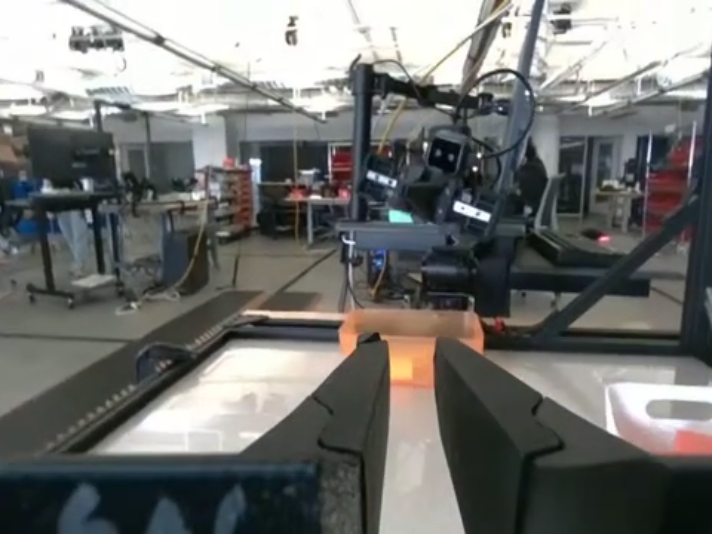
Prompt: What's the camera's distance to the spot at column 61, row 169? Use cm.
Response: It's 359.5 centimeters away.

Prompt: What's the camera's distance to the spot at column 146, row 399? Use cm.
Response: It's 49.0 centimeters away.

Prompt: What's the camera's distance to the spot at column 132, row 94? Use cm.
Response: It's 445.9 centimeters away.

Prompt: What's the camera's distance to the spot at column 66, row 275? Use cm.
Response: It's 370.8 centimeters away.

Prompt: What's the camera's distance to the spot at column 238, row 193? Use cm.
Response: It's 445.4 centimeters away.

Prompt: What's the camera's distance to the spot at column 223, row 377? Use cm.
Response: It's 53.2 centimeters away.

